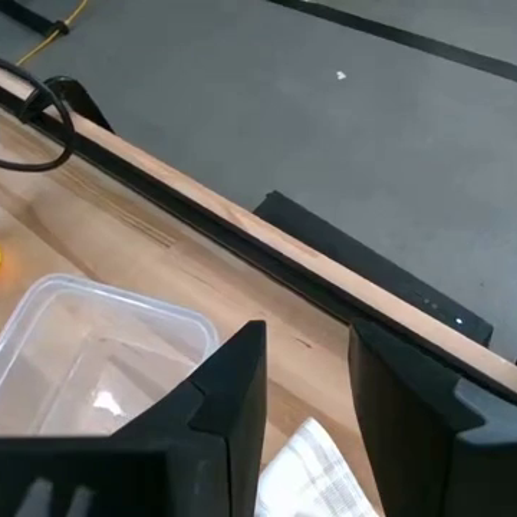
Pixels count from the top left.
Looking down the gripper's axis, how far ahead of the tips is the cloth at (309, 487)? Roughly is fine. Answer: 14 cm.
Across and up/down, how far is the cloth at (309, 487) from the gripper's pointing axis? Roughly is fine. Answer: Right by 2 cm and down by 19 cm.
